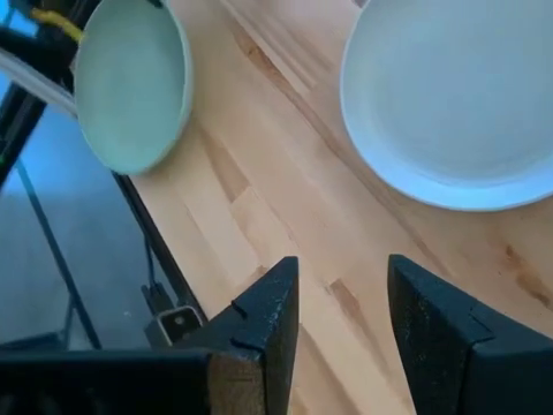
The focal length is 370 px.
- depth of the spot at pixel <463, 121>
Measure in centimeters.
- The spot at pixel <463, 121> sits about 26.2 centimeters away.
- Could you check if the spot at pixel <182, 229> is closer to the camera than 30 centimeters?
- no
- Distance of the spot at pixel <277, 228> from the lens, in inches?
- 13.9 inches.
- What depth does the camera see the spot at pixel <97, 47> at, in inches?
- The spot at pixel <97, 47> sits about 20.1 inches away.
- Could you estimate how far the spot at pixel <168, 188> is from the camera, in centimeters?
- Somewhere near 43.7 centimeters.
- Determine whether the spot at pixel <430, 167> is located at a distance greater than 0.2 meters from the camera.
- yes
